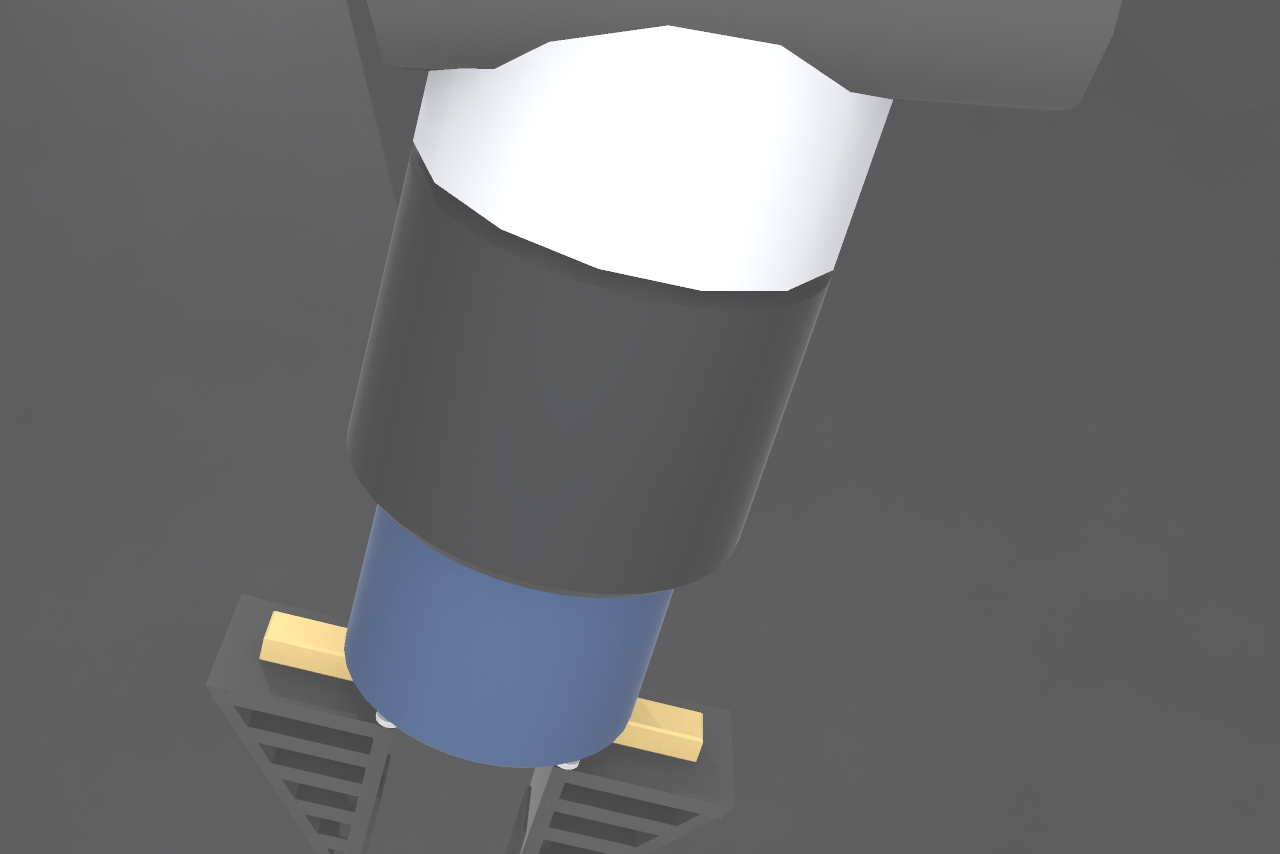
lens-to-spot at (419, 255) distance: 12 inches
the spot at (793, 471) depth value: 27 inches
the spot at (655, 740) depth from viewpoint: 14 inches
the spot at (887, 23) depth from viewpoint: 10 inches
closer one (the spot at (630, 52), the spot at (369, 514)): The spot at (630, 52)
